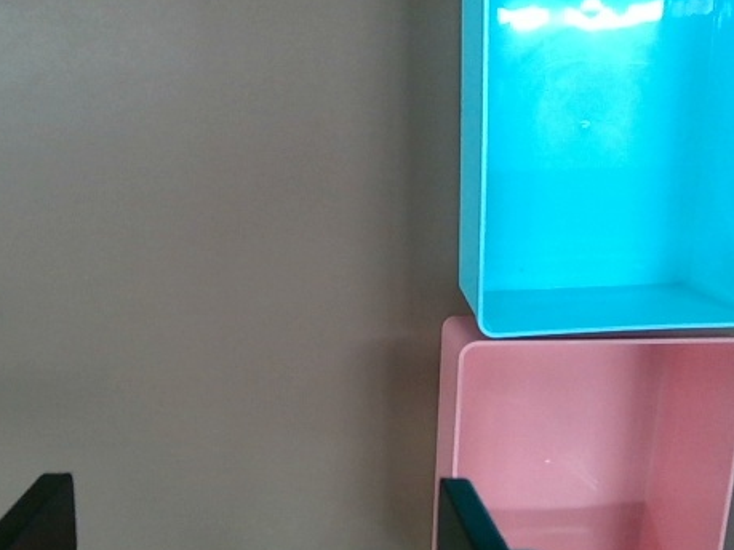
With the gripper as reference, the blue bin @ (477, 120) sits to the right.
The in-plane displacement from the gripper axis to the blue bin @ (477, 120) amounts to 5.4 inches right and 5.1 inches up.
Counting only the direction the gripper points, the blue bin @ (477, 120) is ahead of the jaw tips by 11.4 inches.
